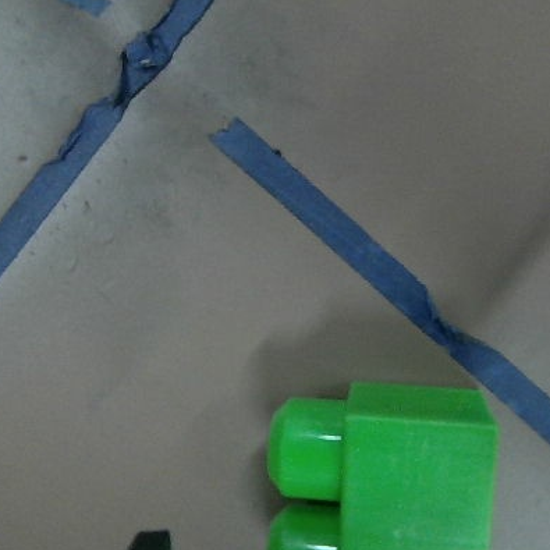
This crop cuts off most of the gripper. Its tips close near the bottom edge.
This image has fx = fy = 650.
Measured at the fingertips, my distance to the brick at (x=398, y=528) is 9 millimeters.
